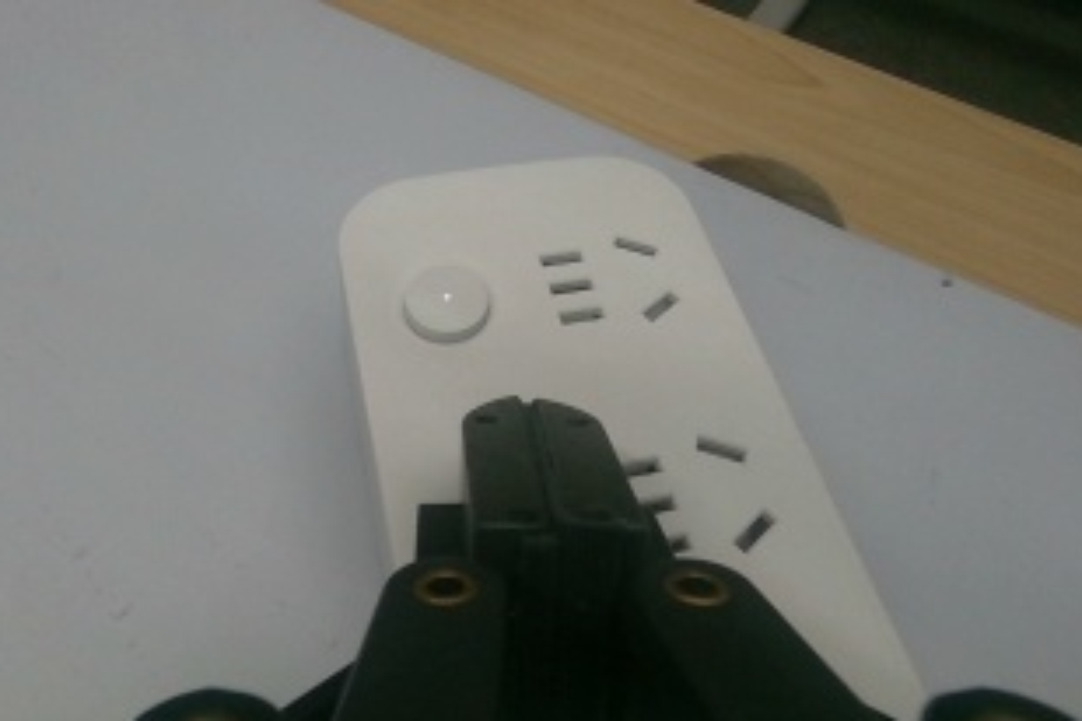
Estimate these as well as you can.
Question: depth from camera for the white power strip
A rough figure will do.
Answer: That's 13 centimetres.

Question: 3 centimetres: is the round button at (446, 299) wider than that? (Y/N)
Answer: N

